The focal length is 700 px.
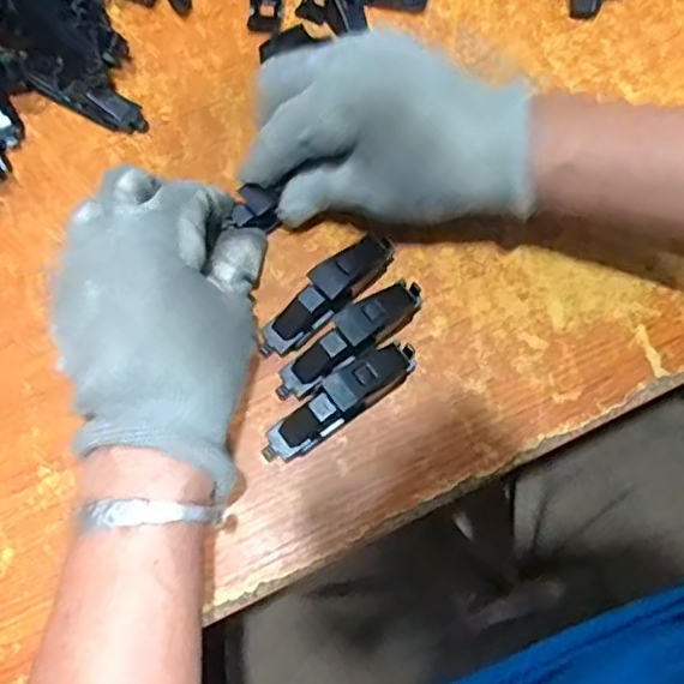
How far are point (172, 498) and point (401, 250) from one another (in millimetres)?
169

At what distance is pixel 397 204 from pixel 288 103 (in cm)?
6.6

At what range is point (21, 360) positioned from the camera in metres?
0.34

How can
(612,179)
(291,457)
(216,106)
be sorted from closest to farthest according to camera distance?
(612,179) < (291,457) < (216,106)

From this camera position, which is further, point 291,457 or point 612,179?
point 291,457

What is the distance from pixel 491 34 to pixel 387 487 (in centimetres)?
25.9

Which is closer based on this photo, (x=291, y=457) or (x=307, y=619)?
(x=291, y=457)

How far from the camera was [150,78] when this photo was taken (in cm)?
39.0

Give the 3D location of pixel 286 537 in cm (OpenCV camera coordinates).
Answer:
(-2.5, 8.7, 31.4)

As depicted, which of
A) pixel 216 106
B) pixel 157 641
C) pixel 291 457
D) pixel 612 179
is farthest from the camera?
pixel 216 106

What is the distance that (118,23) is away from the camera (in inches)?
15.85

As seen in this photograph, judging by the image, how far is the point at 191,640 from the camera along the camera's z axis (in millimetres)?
264

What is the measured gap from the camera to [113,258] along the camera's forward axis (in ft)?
0.94

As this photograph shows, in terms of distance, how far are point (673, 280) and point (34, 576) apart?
333 mm

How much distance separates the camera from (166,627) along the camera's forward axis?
255 mm

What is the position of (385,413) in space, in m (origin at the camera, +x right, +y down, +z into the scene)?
(0.020, 0.033, 0.330)

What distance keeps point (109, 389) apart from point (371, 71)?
0.539 ft

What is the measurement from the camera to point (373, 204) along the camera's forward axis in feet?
1.04

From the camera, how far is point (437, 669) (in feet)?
1.28

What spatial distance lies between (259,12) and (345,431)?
0.796 feet

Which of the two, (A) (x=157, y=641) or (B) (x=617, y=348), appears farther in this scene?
(B) (x=617, y=348)

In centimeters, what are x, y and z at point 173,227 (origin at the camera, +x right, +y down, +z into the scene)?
(-6.8, -4.7, 28.6)

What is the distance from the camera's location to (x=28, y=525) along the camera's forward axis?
315 mm
